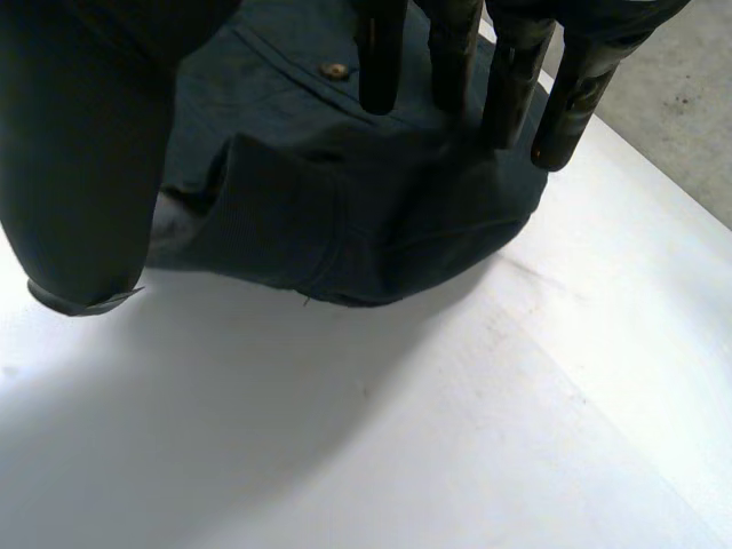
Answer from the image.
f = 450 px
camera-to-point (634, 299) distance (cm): 30
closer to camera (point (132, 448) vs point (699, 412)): point (132, 448)
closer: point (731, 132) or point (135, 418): point (135, 418)
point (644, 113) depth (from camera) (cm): 61
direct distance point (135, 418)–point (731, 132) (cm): 72
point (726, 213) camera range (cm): 59
